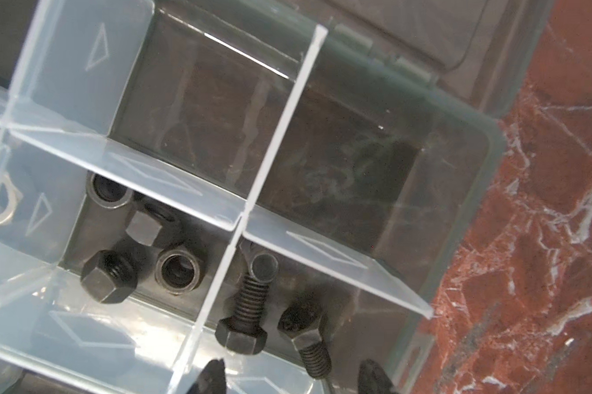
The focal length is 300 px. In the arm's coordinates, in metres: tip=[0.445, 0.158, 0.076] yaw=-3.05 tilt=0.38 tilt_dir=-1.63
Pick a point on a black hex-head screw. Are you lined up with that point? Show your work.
Black hex-head screw: pixel (239, 333)
Spot straight below the gripper: (278, 294)
Error right in the image ≈ -0.019 m
Error up in the image ≈ -0.007 m
Image right, in the arm's axes = (cos(yaw), sin(yaw)) = (cos(-3.05), sin(-3.05)) = (-0.996, -0.091)
Image up, in the arm's axes = (-sin(yaw), cos(yaw)) = (0.091, -0.996)
Move = error right × image right + error up × image up = -0.019 × (-0.996, -0.091) + (-0.007) × (0.091, -0.996) = (0.018, 0.009) m
Goal = tip + move = (0.445, 0.158) + (0.018, 0.009) = (0.463, 0.167) m
Length of the move = √(0.018² + 0.009²) = 0.02012 m
Lined up (within 0.02 m)? 0.02012 ≥ 0.02, so no
